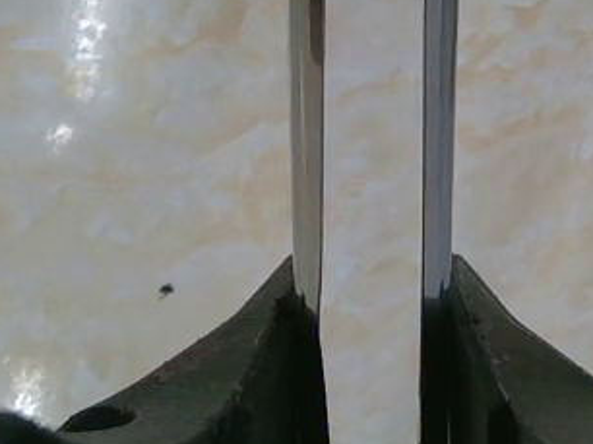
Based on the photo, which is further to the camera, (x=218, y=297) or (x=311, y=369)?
(x=218, y=297)

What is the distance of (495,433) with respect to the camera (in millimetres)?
70

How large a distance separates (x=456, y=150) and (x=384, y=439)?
174 mm

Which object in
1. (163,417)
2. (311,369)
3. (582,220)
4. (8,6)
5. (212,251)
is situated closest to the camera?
(163,417)

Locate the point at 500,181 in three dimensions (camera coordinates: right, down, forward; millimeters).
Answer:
(100, -20, 362)

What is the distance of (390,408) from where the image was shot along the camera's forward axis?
409 millimetres

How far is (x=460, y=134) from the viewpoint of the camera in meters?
0.333

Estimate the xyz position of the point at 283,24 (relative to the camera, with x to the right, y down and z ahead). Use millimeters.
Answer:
(-4, -69, 264)

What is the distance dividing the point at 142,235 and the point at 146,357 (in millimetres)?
56

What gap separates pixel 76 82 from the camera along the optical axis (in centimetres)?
24.2

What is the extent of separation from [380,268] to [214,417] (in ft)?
0.917

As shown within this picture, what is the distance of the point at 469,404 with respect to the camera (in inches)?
3.45

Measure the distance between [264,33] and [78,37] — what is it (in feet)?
0.202

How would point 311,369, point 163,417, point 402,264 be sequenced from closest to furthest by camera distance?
point 163,417 < point 311,369 < point 402,264

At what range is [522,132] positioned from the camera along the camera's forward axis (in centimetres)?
35.2

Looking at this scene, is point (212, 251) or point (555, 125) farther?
point (555, 125)

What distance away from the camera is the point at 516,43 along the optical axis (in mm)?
322

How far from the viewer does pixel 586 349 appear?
489 mm

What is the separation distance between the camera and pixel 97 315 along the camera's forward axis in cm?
29.0

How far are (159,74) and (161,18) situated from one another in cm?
1.9

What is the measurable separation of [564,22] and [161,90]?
18.8 centimetres

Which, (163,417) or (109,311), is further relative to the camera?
(109,311)

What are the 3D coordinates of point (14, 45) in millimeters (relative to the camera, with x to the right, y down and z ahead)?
(-81, -51, 228)
